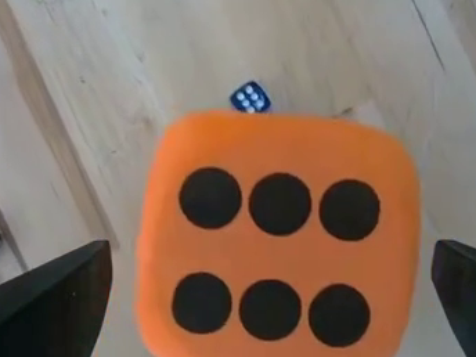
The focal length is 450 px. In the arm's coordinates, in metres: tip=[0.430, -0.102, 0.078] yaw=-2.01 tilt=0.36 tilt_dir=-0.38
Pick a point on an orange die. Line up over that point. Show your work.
Orange die: pixel (276, 251)
Where the gripper would land: (273, 249)
Error right in the picture ≈ 0.001 m
Error up in the picture ≈ 0.000 m
Picture right, in the arm's axes = (cos(yaw), sin(yaw)) = (cos(-2.01), sin(-2.01)) = (-0.425, -0.905)
Picture up, in the arm's axes = (-sin(yaw), cos(yaw)) = (0.905, -0.425)
Move = error right * picture right + error up * picture up = 0.001 * (-0.425, -0.905) + 0.000 * (0.905, -0.425) = (0.000, -0.001) m
New position = tip + move = (0.430, -0.102) + (0.000, -0.001) = (0.430, -0.103) m
Length of the move = sqrt(0.000^2 + (-0.001)^2) = 0.001 m
Lined up before moving (within 0.02 m)? 0.001 < 0.02, so yes
